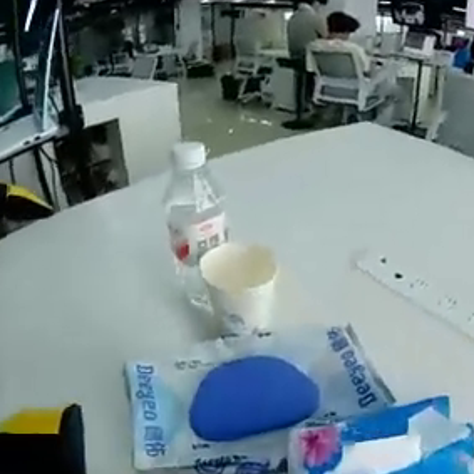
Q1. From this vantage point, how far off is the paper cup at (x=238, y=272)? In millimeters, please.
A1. 338 millimeters.

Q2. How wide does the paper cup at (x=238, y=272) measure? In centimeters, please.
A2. 5.7 centimeters.

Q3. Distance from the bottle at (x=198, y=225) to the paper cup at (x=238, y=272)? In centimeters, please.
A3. 5.9 centimeters.

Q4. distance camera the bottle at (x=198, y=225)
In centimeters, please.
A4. 33.3 centimeters.

